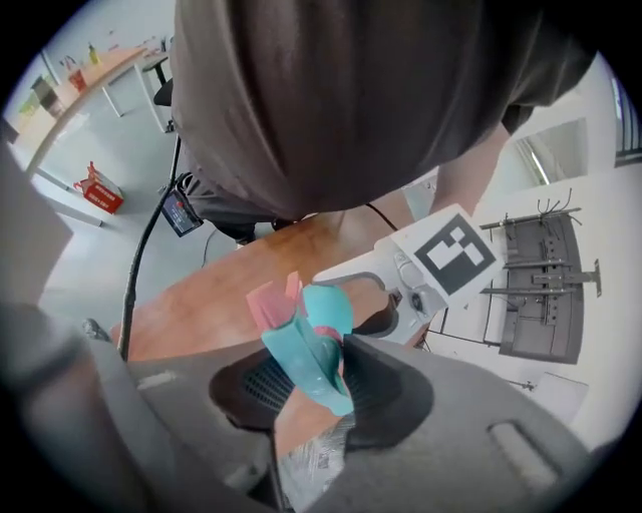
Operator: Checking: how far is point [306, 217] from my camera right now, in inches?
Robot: 13.8
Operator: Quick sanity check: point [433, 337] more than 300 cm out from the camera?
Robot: Nope.
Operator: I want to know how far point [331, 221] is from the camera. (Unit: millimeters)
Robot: 377
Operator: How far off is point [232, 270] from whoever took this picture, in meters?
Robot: 0.281
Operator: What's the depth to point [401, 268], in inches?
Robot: 5.7
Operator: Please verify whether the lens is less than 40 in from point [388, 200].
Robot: Yep.
